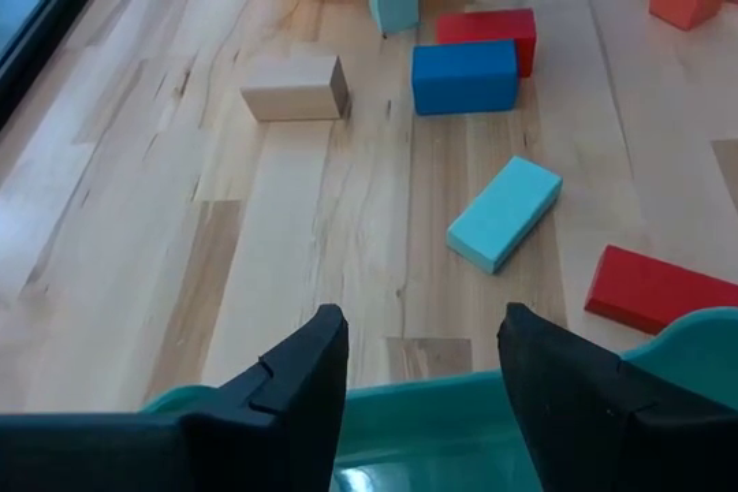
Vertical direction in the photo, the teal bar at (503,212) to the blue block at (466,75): up.
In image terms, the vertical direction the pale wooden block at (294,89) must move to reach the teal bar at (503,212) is down.
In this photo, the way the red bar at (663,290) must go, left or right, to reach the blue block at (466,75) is left.
